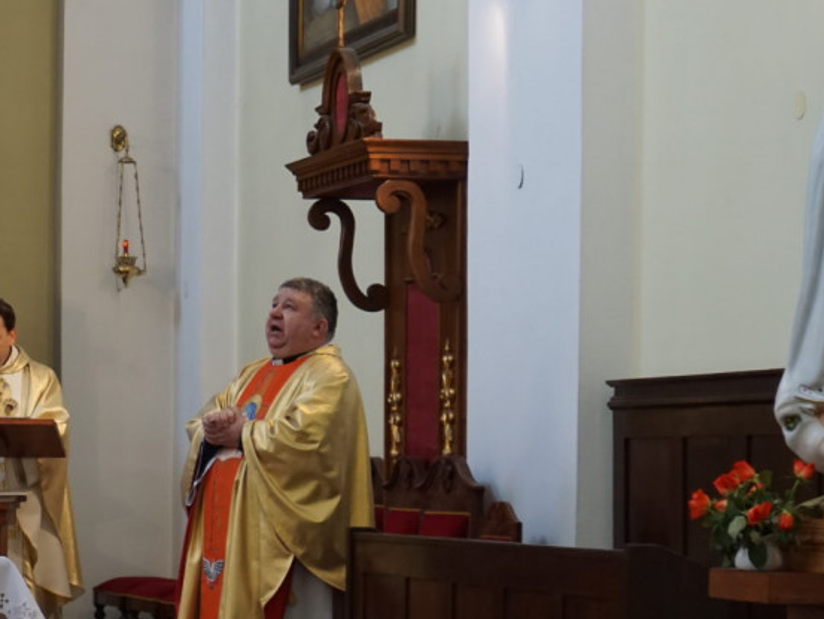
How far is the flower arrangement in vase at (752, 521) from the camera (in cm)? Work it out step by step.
Endpoints: (686, 503), (816, 503)
Actual size ≈ 27.0 cm
Size in pixels = 816 − 686 = 130 px
Focal length ≈ 2070 px
Distance = focal length × actual size ÷ size in pixels = 2070 × 27.0 ÷ 130 = 429.9 cm
